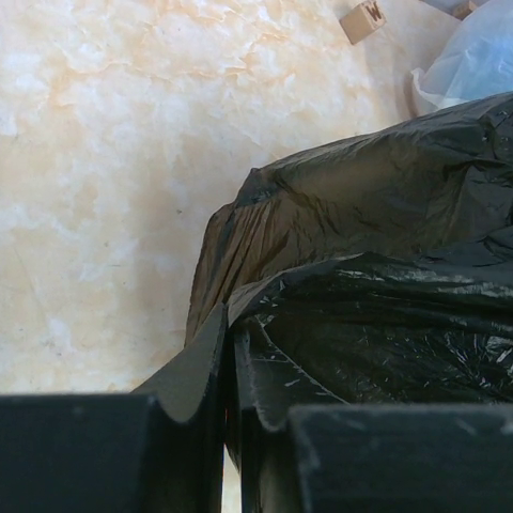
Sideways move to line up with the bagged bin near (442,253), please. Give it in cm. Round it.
right 6 cm

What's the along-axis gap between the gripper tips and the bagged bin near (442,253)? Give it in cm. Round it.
1 cm

